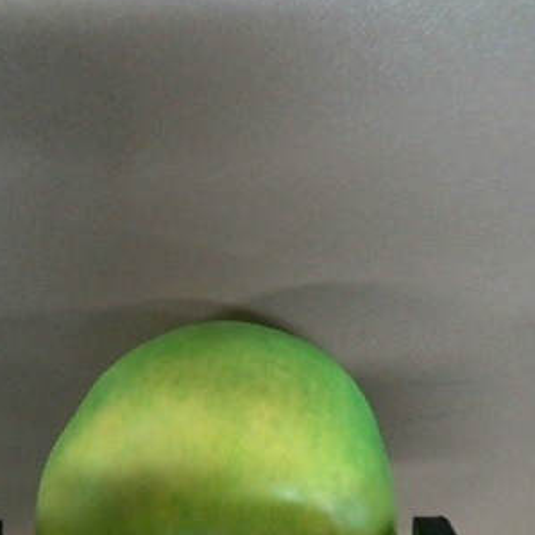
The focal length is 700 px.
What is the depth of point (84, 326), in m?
0.18
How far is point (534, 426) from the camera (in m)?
0.19
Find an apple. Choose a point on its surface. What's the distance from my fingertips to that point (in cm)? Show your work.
Where the fingertips would meet: pixel (209, 532), depth ≈ 16.4 cm
Apple: pixel (217, 526), depth ≈ 12.4 cm
Ahead = object depth - fingertip depth = 12.4 - 16.4 = -4.0 cm
Right of the fingertips ≈ 0.4 cm
Down from the fingertips ≈ -1.5 cm
Distance = √(ahead² + right² + down²) = √((-4.0)² + 0.4² + (-1.5)²) = 4.3 cm
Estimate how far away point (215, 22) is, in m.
0.15
